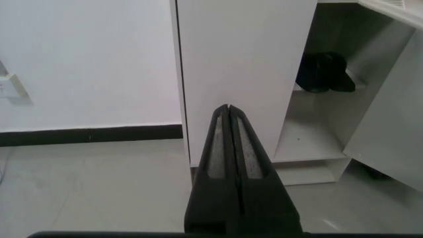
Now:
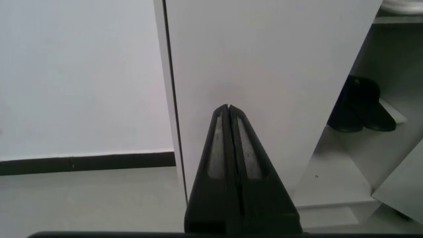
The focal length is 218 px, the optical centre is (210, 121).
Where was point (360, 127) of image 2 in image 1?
[327, 89]
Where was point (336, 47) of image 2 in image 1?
[297, 18]
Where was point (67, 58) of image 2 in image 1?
[93, 39]
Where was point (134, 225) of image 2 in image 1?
[146, 182]
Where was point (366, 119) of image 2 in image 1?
[332, 83]
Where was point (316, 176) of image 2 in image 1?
[299, 138]
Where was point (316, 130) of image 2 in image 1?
[289, 85]
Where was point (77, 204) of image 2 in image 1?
[97, 167]
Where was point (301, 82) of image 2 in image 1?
[275, 45]
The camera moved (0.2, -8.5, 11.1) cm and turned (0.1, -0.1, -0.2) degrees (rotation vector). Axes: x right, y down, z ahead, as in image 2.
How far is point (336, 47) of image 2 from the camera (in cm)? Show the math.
Same point in image 1: (297, 18)
Lens distortion: small
With the camera's turn undone = (297, 18) rotated by (-0.1, 0.1, 0.2) degrees = (298, 19)
Parallax in x = 298 - 336 = -38 px
Pixels from centre = 298 - 210 = 88 px
Depth = (focal length · move right - pixels from centre · move ahead) / parallax = (218 · 0.2 - 88 · 11.1) / (-38) = (43.6 - 976.8) / (-38) = -933.2 / (-38) = 24.6 cm
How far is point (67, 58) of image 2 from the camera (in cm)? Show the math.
Same point in image 1: (93, 39)
Lens distortion: small
With the camera's turn undone = (93, 39) rotated by (-0.1, 0.1, 0.2) degrees = (94, 39)
Parallax in x = 94 - 67 = 27 px
Pixels from centre = 94 - 210 = -116 px
Depth = (focal length · move right - pixels from centre · move ahead) / parallax = (218 · 0.2 - (-116) · 11.1) / 27 = (43.6 - (-1287.6)) / 27 = 1331.2 / 27 = 49.3 cm
